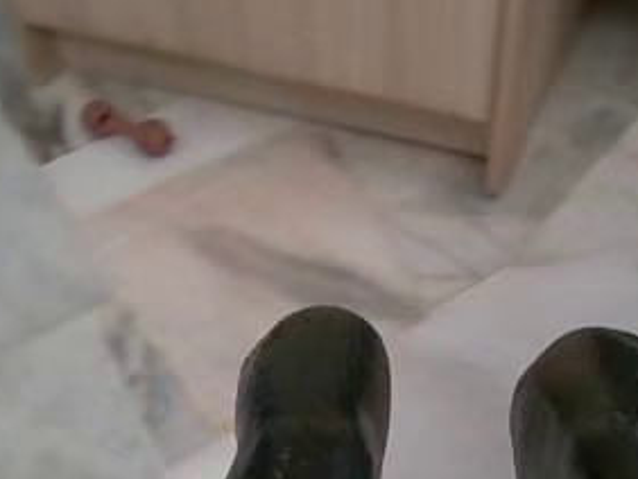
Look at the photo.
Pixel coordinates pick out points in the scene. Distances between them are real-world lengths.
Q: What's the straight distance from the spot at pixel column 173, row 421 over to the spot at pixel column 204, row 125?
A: About 391 mm.
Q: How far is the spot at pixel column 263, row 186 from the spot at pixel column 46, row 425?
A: About 332 mm.
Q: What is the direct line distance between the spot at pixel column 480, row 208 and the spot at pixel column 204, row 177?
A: About 287 mm.
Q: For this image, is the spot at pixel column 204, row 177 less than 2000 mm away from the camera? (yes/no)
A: Yes.
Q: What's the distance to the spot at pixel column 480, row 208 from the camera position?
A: About 919 mm.
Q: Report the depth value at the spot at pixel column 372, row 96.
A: About 907 mm.
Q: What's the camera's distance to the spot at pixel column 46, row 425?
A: About 757 mm.
